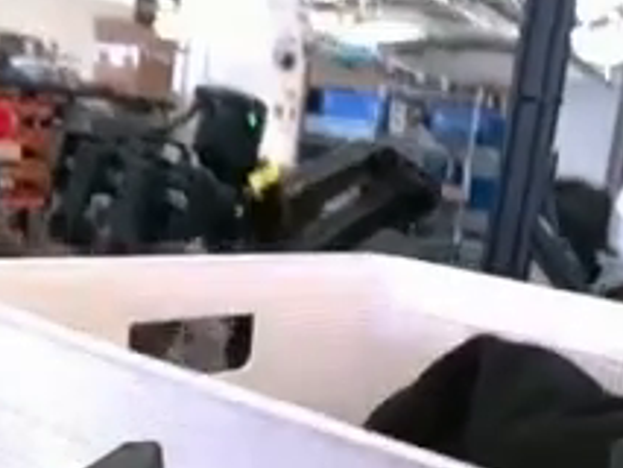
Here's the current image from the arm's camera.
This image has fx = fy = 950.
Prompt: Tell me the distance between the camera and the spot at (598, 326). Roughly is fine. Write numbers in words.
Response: Forty-three centimetres

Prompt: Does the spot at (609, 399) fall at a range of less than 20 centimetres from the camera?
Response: No

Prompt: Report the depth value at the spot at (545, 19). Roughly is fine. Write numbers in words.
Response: Seventy-seven centimetres

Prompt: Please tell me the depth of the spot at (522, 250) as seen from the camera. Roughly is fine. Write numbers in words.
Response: Seventy-eight centimetres

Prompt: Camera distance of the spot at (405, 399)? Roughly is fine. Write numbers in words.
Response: Thirty-three centimetres

